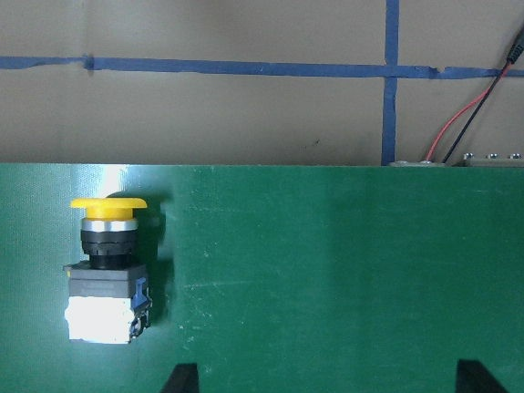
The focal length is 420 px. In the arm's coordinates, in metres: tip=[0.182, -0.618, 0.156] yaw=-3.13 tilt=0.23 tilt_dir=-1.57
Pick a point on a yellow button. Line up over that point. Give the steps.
Yellow button: pixel (106, 274)
Spot straight below the gripper: (315, 336)
Gap right in the image ≈ -0.115 m
Gap up in the image ≈ 0.039 m
Image right, in the arm's axes = (cos(yaw), sin(yaw)) = (cos(-3.13), sin(-3.13)) = (-1.000, -0.012)
Image up, in the arm's axes = (-sin(yaw), cos(yaw)) = (0.012, -1.000)
Move = gap right * image right + gap up * image up = -0.115 * (-1.000, -0.012) + 0.039 * (0.012, -1.000) = (0.115, -0.038) m
Goal = tip + move = (0.182, -0.618) + (0.115, -0.038) = (0.297, -0.656) m
Distance to move = sqrt(0.115^2 + (-0.038)^2) = 0.121 m
Lined up before moving (within 0.02 m)? 0.121 >= 0.02, so no
